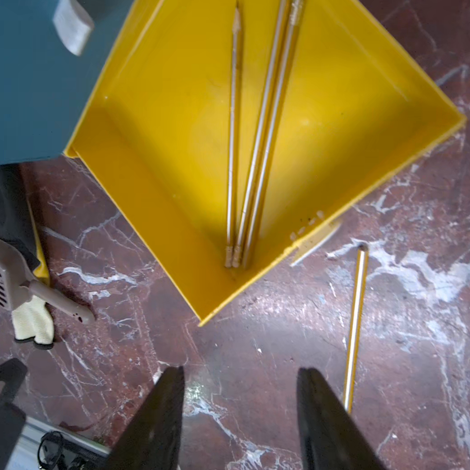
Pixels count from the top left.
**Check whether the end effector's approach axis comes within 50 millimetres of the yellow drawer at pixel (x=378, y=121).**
no

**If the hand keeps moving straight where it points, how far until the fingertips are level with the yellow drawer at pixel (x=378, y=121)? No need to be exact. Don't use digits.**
one hundred thirty-four millimetres

